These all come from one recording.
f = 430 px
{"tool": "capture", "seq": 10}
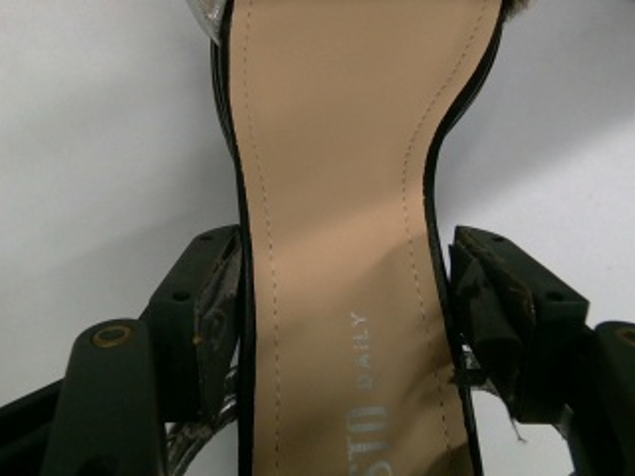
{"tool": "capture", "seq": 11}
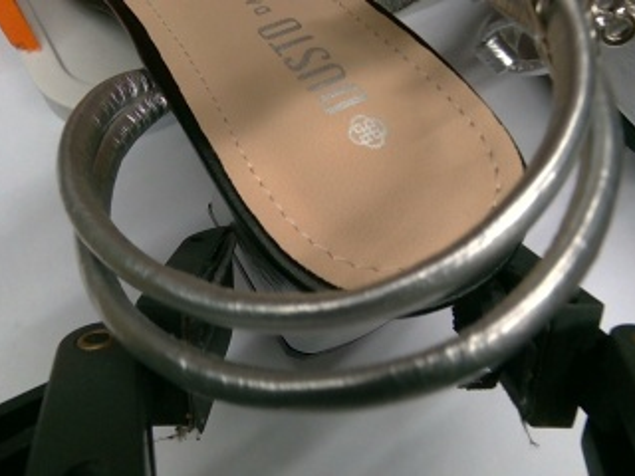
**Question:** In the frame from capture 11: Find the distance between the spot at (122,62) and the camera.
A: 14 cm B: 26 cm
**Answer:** A

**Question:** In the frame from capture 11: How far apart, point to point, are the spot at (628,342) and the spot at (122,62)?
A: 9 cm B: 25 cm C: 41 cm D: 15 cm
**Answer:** D

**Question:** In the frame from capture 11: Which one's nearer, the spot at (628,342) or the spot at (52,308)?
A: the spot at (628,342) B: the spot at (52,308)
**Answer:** A

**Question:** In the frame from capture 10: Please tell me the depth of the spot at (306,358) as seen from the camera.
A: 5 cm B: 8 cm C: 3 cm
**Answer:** B

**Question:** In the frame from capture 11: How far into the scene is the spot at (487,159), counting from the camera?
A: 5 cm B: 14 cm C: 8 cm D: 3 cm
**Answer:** C

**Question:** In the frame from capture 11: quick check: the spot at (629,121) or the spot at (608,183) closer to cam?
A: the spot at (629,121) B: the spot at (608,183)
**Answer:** B

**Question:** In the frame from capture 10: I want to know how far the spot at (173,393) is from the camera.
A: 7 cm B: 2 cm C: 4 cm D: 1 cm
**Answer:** A

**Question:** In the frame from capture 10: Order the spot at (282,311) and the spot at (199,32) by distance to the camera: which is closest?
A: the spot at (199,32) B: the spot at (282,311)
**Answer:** B

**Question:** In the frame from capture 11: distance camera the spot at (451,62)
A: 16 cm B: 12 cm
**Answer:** A

